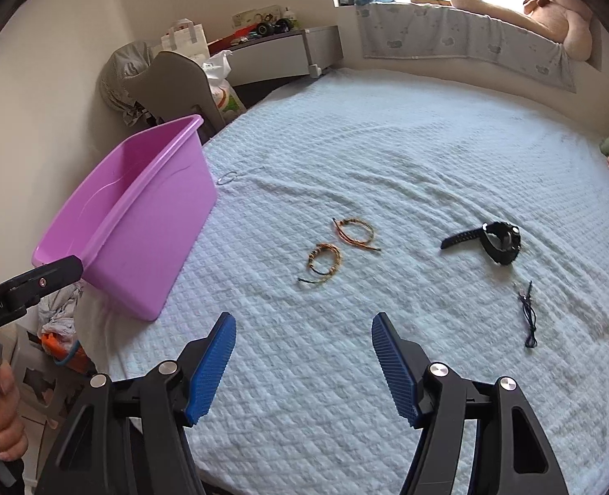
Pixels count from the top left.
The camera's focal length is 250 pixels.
Compute the depth of the point at (136, 246) in camera coordinates. (Unit: inches) Digits only.
Answer: 11.5
I'd like the distance from the camera to the point at (281, 320). (Unit: inches) Digits only.
Answer: 12.5
Figure out whether the point at (485, 200) or the point at (298, 72) is nearer the camera.
Answer: point at (485, 200)
Can you see whether the point at (242, 297) or the point at (344, 208) is farther from the camera?
Answer: point at (344, 208)
